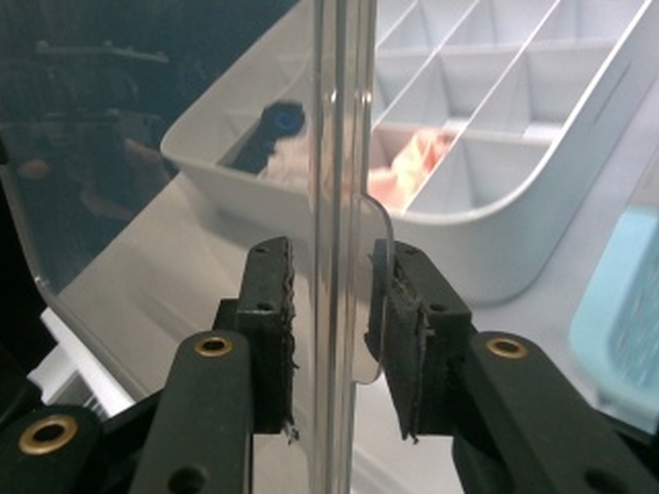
Query: Do you think pixel (258,276) or pixel (431,447) is closer to the camera?
Result: pixel (258,276)
Query: Estimate the camera's range to pixel (279,318). Answer in m. Just the number.
Result: 0.076
Query: Distance of pixel (447,326) relative to pixel (279,318)? Answer in m. Just the number.
Result: 0.028
Query: What's the depth of pixel (447,326) in this frame? Answer in m. Just the number.
Result: 0.076
Query: Find the distance between pixel (567,318) and the camera. Answer in m. Just the number.
Result: 0.226
